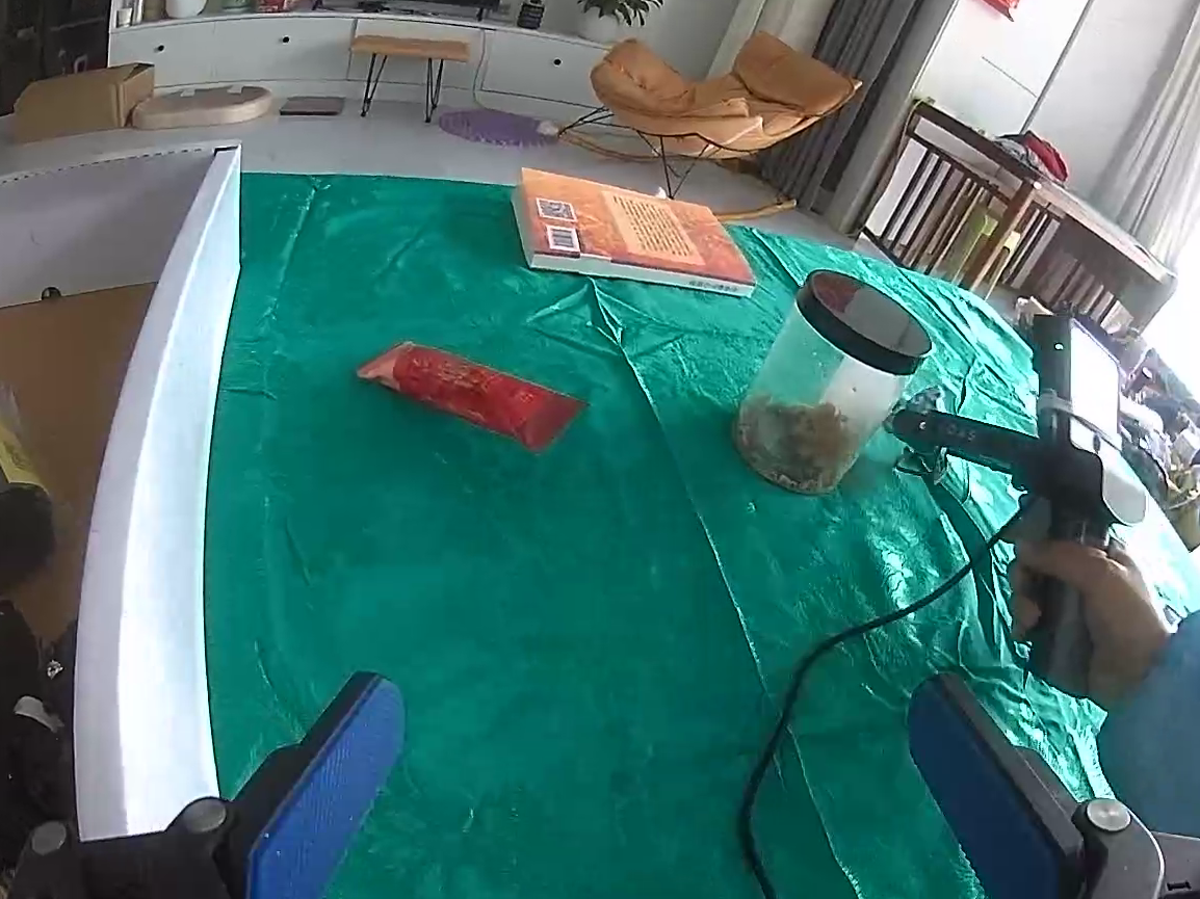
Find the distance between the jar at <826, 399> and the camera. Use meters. About 0.35 m from the camera.
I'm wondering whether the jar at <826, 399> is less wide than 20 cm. yes
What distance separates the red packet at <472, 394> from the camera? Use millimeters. The depth is 315 mm.
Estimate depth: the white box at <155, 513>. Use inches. Its depth is about 6 in.
